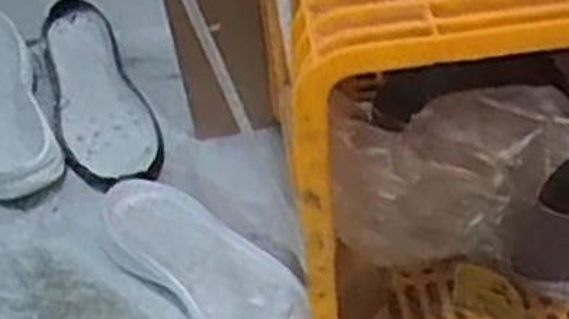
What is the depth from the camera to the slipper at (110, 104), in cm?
105.5
